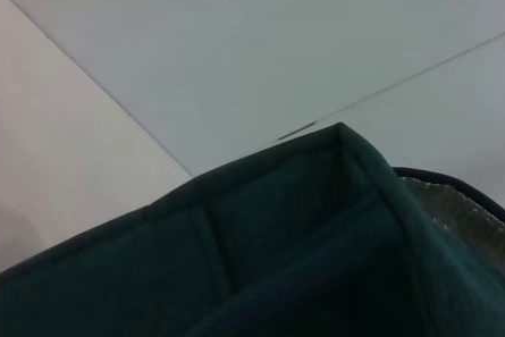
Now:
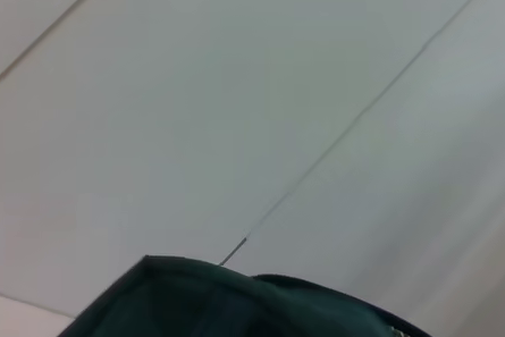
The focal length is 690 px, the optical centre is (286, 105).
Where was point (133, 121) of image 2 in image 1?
out of view
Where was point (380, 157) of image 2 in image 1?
[474, 97]
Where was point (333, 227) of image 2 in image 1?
[398, 146]
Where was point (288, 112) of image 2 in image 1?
[413, 12]
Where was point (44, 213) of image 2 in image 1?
[157, 13]
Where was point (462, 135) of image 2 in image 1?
out of view
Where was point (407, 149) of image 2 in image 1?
[502, 100]
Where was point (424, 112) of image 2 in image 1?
out of view
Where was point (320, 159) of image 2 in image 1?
[419, 74]
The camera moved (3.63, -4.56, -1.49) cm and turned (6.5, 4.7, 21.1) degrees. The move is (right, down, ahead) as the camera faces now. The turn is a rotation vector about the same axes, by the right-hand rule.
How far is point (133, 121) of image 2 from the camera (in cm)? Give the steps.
Match in image 1: out of view, so can't triangulate
Depth ≈ 51.9 cm
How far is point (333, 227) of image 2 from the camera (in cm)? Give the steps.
Match in image 1: (398, 146)
Lens distortion: small
With the camera's turn undone = (398, 146) rotated by (-6.5, -4.7, -21.1) degrees = (364, 190)
Disparity in y = 190 - 227 = -37 px
Pixels from centre = 190 - 105 = 85 px
Depth = (focal length · move down - pixels from centre · move ahead) / disparity = (690 · (-4.56) - 85 · (-1.49)) / (-37) = (-3146.4 - (-126.65)) / (-37) = -3019.75 / (-37) = 81.6 cm
